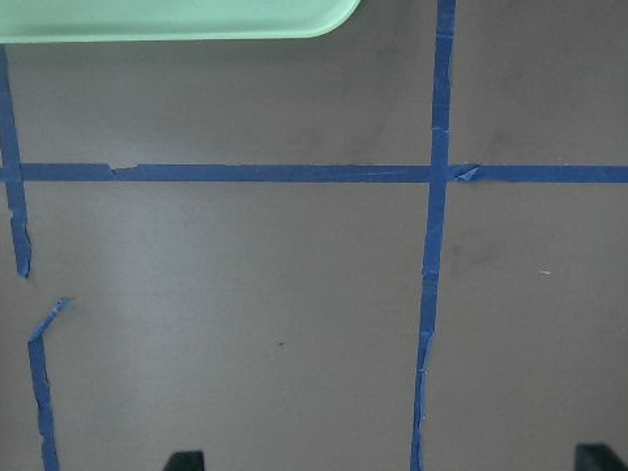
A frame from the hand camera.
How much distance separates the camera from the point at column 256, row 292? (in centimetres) Roughly 37.2 cm
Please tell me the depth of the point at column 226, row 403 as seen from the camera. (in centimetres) Roughly 39.4 cm
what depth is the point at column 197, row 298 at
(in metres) Roughly 0.373 m
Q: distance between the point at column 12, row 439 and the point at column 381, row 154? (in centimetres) Roughly 29.9 cm
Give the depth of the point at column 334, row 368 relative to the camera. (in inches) Roughly 15.3 in
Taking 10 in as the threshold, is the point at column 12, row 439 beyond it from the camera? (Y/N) Y
